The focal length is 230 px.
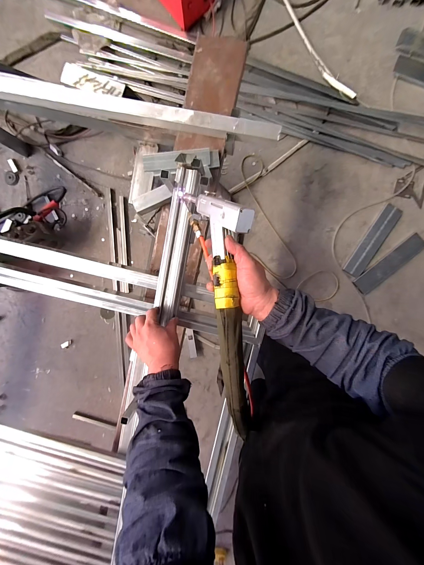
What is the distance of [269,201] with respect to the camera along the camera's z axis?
130.9cm

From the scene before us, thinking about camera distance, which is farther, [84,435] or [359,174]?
[84,435]

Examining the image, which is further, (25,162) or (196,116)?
(25,162)

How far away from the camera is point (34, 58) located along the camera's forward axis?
4.256ft

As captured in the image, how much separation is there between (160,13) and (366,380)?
1.956 metres

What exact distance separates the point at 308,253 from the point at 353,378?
1.077 metres

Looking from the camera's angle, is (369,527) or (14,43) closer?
(369,527)

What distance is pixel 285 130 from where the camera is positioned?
49.46 inches

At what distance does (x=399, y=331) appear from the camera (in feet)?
4.329

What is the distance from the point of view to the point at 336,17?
1242 millimetres

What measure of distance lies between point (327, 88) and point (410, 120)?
18.94 inches

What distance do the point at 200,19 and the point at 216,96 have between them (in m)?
1.115

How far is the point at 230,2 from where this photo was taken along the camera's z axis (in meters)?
1.253

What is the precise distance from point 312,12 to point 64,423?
9.253 feet

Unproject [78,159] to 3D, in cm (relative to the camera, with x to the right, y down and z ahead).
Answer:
(-78.8, -73.1, 133.5)

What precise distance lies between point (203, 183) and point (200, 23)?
148.0 cm

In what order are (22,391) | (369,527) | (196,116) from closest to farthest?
(369,527)
(196,116)
(22,391)

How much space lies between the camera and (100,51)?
1275 mm

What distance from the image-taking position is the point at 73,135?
1.307 meters

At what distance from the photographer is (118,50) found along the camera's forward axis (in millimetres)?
1279

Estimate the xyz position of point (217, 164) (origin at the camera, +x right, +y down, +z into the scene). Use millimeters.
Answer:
(17, -346, 661)

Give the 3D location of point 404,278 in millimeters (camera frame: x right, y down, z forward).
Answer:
(1111, -22, 1301)

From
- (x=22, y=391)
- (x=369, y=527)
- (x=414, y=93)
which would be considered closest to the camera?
(x=369, y=527)
